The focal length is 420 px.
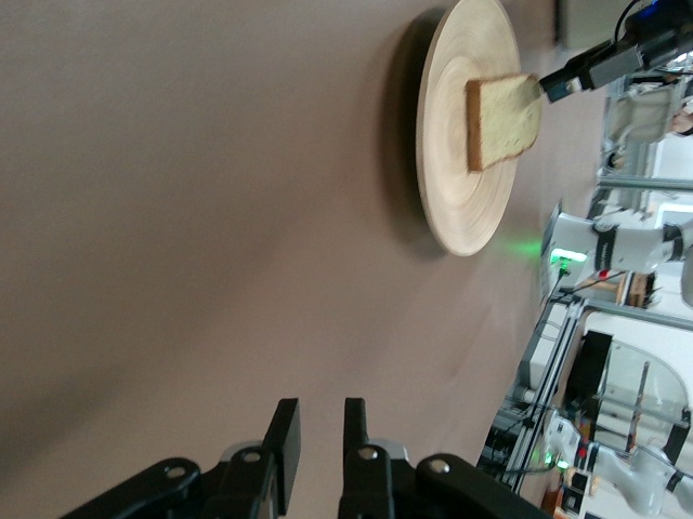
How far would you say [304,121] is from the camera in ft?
1.06

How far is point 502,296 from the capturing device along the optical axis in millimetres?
831

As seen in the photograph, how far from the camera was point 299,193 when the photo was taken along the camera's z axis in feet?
1.08

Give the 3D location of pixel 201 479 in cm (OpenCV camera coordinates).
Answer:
(-4.0, 5.9, 11.4)

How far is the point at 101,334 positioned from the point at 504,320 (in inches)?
31.00

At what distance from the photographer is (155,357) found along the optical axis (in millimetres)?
253

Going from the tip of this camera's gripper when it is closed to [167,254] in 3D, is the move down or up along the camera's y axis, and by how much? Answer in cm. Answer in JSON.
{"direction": "up", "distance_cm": 6.8}

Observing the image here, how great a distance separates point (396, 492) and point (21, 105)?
0.22m

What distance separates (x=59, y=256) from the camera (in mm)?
204

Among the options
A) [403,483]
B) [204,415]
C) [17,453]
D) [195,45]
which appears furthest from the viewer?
[204,415]

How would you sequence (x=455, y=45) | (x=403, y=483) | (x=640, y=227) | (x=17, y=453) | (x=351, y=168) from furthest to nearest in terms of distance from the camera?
(x=640, y=227)
(x=455, y=45)
(x=351, y=168)
(x=17, y=453)
(x=403, y=483)

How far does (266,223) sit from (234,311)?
0.224ft

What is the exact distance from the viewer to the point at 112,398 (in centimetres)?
23.5

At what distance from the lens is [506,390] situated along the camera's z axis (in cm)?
97.6

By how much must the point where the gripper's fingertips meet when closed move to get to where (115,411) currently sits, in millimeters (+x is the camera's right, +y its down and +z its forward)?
(-124, 22, 73)

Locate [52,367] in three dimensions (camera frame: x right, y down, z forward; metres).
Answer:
(-0.149, 0.052, 0.208)

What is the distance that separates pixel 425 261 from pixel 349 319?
161mm

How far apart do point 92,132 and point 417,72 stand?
33.9 centimetres

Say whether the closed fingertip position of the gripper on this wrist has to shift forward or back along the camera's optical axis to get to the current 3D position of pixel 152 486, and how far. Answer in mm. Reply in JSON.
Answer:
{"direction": "back", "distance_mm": 61}

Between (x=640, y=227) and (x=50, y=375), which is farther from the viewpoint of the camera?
(x=640, y=227)

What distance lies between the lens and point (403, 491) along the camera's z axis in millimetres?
108

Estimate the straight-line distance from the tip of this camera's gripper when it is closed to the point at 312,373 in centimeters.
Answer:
22.0

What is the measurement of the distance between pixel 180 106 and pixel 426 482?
23.3 centimetres

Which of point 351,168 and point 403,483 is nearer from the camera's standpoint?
point 403,483

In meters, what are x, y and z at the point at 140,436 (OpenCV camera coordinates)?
(-0.127, 0.104, 0.252)

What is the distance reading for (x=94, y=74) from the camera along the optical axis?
205mm

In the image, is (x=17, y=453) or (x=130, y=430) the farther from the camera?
(x=130, y=430)
